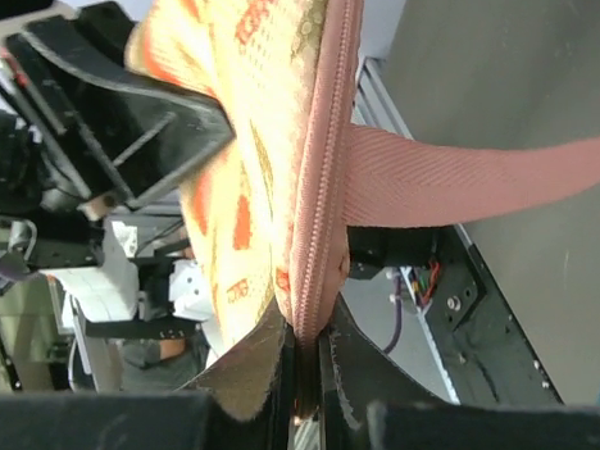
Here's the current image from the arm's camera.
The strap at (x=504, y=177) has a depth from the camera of 12.3 centimeters.
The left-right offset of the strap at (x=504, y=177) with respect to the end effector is 4.8 centimeters to the right.
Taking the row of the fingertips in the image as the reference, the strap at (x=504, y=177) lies above it.
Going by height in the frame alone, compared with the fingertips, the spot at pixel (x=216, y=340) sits lower.
